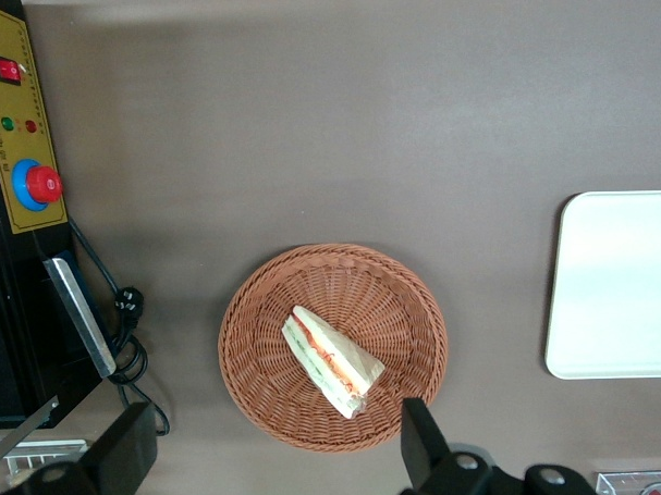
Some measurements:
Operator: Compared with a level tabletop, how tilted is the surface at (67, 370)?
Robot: 89°
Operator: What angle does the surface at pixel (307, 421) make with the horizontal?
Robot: 54°
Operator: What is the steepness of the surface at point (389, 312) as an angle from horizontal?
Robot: 6°
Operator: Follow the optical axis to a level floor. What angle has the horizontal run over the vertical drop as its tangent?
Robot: 12°
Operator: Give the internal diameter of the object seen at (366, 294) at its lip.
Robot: 0.27 meters
